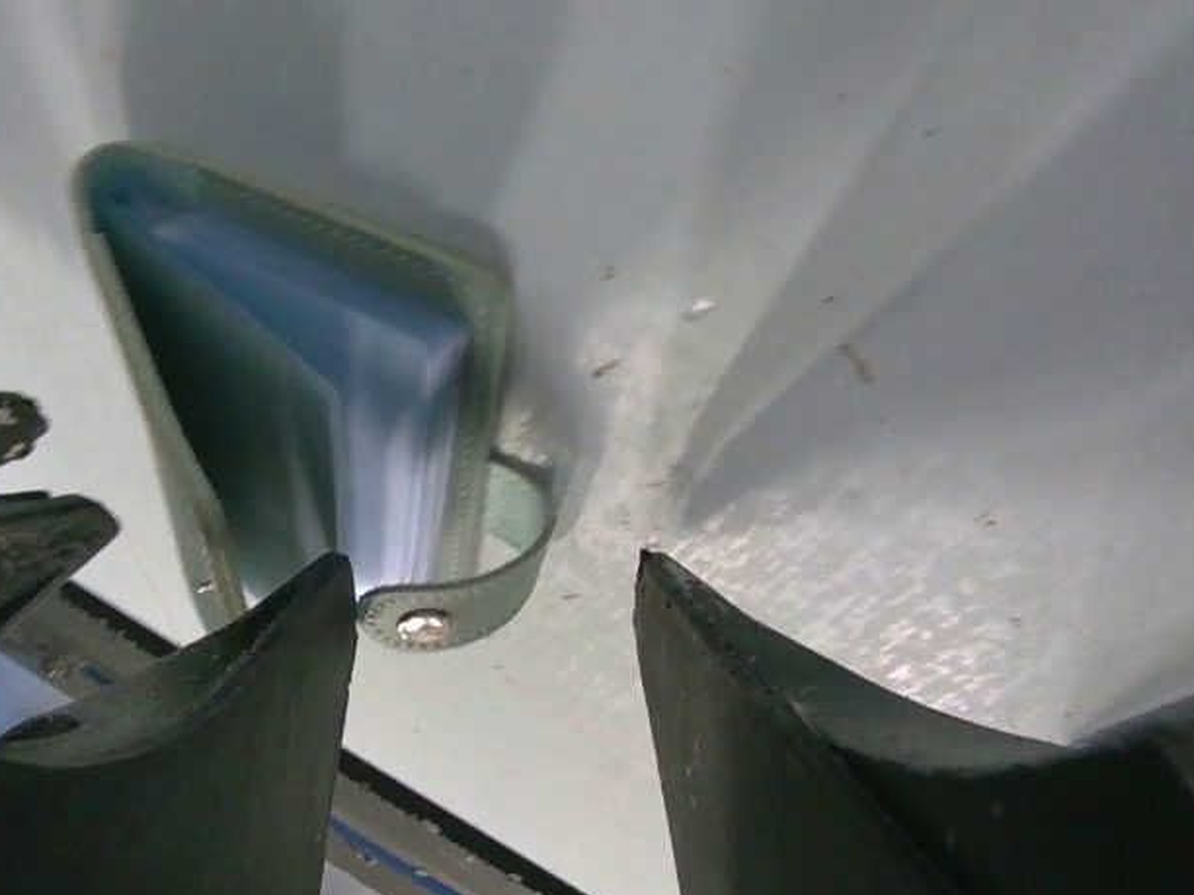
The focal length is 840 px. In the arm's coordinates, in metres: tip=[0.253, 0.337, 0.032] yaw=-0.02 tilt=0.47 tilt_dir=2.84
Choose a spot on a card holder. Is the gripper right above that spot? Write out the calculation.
Card holder: at (309, 332)
Where the gripper would land: (535, 504)
Error right in the picture ≈ -0.035 m
Error up in the picture ≈ 0.038 m
Picture right, in the arm's axes = (cos(yaw), sin(yaw)) = (cos(-0.02), sin(-0.02)) = (1.000, -0.020)
Picture up, in the arm's axes = (-sin(yaw), cos(yaw)) = (0.020, 1.000)
Move = error right × picture right + error up × picture up = -0.035 × (1.000, -0.020) + 0.038 × (0.020, 1.000) = (-0.034, 0.039) m
Target = tip + move = (0.253, 0.337) + (-0.034, 0.039) = (0.219, 0.376) m
Length of the move = √((-0.034)² + 0.039²) = 0.052 m
Lined up (within 0.02 m)? 0.052 ≥ 0.02, so no
